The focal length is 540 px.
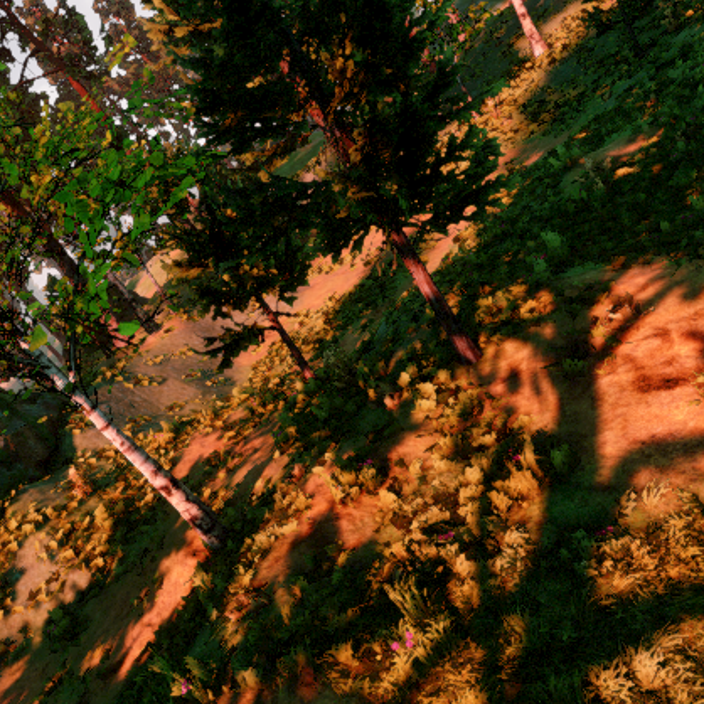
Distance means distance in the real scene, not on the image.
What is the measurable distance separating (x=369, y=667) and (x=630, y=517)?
7.84 feet

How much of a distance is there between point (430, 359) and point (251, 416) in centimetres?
594

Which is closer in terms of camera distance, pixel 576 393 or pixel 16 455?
pixel 576 393

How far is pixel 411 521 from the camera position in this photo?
18.5ft

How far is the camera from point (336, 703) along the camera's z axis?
4183 mm

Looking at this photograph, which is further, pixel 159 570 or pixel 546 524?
pixel 159 570

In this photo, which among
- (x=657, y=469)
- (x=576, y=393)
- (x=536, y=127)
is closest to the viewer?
(x=657, y=469)

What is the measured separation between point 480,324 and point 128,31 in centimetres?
7390

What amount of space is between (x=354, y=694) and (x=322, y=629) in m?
0.74

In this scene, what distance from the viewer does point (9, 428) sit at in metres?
12.8

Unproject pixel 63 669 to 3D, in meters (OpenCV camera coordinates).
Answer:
(-4.48, 4.93, 7.66)

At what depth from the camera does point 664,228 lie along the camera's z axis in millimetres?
7592

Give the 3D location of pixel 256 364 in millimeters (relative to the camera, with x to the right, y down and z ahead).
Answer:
(-3341, 469, 18184)

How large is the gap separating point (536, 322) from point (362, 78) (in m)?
3.59

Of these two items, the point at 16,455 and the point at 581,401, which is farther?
the point at 16,455

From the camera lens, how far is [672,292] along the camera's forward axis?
20.5 ft

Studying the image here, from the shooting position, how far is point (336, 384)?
9.39 m

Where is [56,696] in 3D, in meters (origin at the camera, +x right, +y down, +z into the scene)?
(-4.32, 5.05, 7.21)

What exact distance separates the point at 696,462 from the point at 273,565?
4.12m

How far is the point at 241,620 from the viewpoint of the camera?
17.4 ft

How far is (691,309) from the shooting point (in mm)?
5887

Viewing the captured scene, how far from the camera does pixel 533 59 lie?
23.8m

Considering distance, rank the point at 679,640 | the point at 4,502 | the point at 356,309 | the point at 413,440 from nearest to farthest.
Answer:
the point at 679,640
the point at 413,440
the point at 4,502
the point at 356,309
